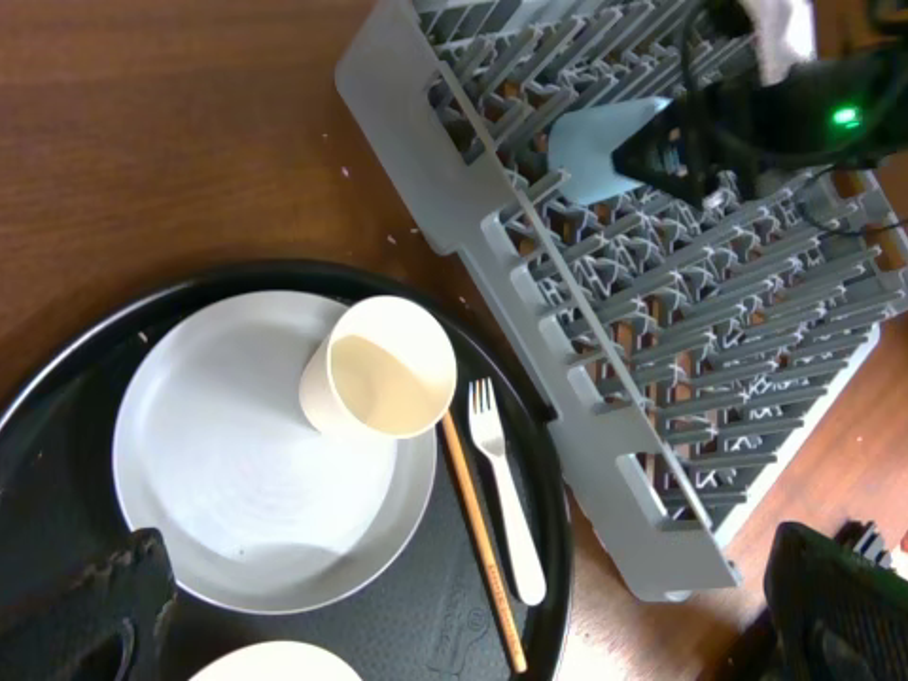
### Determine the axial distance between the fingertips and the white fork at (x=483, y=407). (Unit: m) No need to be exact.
0.31 m

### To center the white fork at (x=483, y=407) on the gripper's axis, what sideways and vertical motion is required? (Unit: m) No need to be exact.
0.01 m right; 0.17 m down

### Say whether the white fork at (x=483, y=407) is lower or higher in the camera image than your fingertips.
higher

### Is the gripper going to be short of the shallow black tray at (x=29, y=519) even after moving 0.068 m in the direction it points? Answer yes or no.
yes

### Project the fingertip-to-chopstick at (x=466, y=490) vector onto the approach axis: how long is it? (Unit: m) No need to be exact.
0.26 m

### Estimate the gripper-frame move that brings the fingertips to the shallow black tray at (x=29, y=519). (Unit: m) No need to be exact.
0.22 m left; 0.14 m down; 0.16 m forward

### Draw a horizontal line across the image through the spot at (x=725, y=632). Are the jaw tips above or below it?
above

